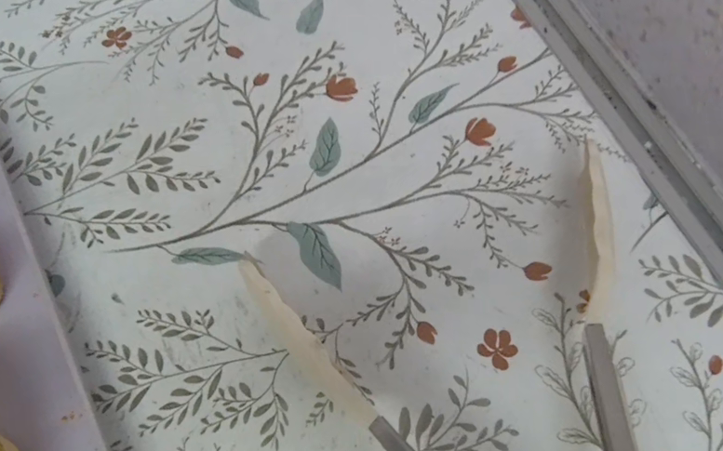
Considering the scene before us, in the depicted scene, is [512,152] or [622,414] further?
[512,152]

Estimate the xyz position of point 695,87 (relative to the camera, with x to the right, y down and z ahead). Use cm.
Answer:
(18.1, -6.7, 34.4)

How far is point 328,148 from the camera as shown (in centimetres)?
31.7

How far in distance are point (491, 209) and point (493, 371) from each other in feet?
0.242

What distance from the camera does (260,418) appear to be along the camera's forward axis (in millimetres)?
255

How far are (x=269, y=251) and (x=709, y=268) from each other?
7.78 inches

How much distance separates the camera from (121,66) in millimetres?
353

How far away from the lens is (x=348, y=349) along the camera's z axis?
0.267 meters

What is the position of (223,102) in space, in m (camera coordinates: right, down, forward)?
(-0.070, -0.056, 0.336)

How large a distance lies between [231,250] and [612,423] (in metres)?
0.179

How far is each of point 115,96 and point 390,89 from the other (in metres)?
0.143

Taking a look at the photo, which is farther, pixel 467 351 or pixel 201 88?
pixel 201 88

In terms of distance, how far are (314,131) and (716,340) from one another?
0.205m

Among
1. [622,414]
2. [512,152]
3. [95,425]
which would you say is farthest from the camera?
[512,152]

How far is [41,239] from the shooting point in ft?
1.001

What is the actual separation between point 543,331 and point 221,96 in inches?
7.75

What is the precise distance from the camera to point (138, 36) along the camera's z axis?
1.188ft

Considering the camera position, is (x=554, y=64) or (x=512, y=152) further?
(x=554, y=64)

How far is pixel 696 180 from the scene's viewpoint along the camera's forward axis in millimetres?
346

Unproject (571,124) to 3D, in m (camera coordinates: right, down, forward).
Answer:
(0.104, -0.044, 0.312)

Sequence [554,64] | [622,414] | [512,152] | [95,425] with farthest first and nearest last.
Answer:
[554,64] → [512,152] → [95,425] → [622,414]

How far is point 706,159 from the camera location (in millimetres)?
349

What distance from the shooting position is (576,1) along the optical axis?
413 millimetres
